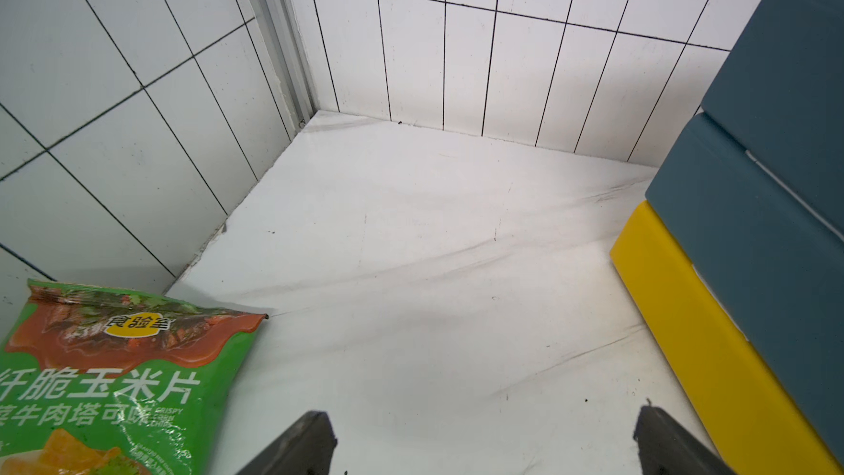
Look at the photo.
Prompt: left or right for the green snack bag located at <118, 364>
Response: left

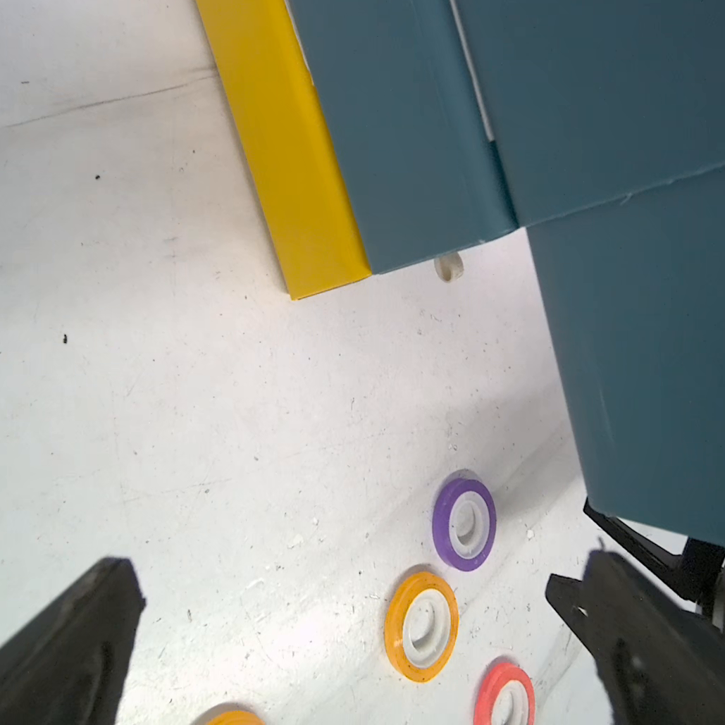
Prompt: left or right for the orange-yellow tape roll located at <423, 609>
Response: right

